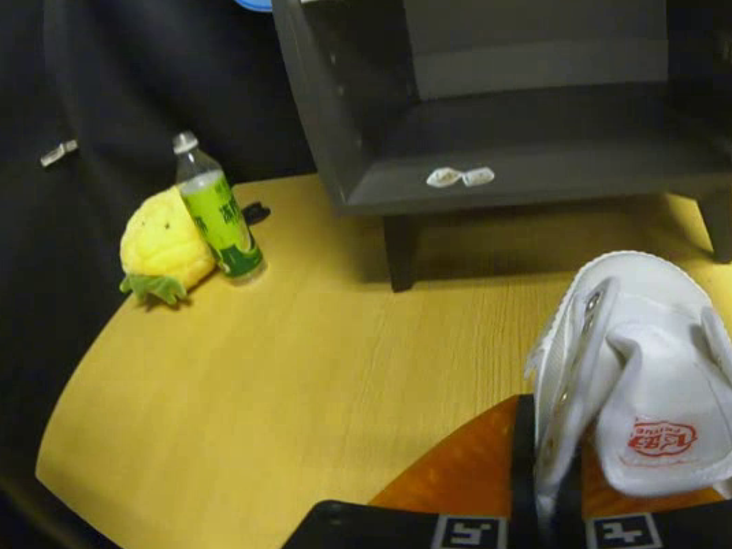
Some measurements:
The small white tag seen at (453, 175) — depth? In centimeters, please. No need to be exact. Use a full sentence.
In camera coordinates, the small white tag seen at (453, 175) has a depth of 36 centimeters.
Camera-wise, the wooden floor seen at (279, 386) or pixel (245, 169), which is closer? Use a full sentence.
Measured from the camera, the closer of the wooden floor seen at (279, 386) and pixel (245, 169) is the wooden floor seen at (279, 386).
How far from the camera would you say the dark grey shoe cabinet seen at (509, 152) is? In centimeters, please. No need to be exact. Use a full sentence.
Relative to the camera, the dark grey shoe cabinet seen at (509, 152) sits at a depth of 37 centimeters.
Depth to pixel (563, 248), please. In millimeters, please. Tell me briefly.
Pixel (563, 248) has a depth from the camera of 420 millimeters.
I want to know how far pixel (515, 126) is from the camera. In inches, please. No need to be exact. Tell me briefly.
Pixel (515, 126) lies at roughly 16 inches from the camera.
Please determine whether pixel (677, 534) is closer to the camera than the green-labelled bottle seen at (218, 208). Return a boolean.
true
